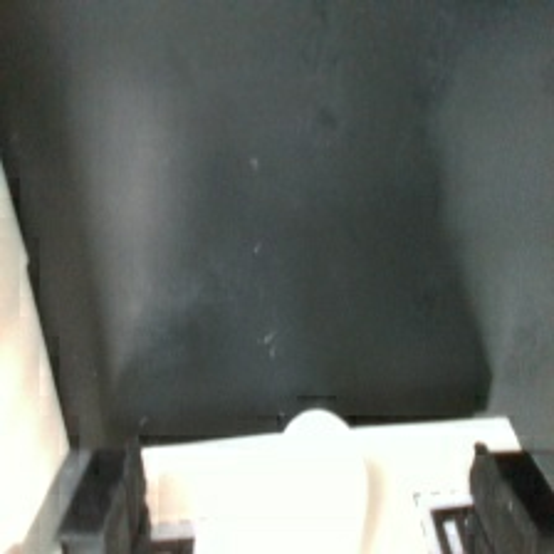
Input: How far off is the spot at (x=68, y=65) from whoever took this picture (inches)? Round it. Number only.
Output: 3
Input: Would the spot at (x=176, y=107) be farther from the viewpoint than the spot at (x=238, y=389)?
Output: No.
Input: Which object, the spot at (x=60, y=500) or the spot at (x=498, y=322), has more distance to the camera?
Output: spot at (x=498, y=322)
Input: Under 5 inches from the camera, the spot at (x=263, y=139)?
Output: Yes.
Input: Find the distance between the spot at (x=396, y=194) and the camera. Use inches. Round it. Number only.
Output: 4
Input: From the spot at (x=176, y=107), how far is the spot at (x=238, y=389) (inches)? Round it. Number only.
Output: 2
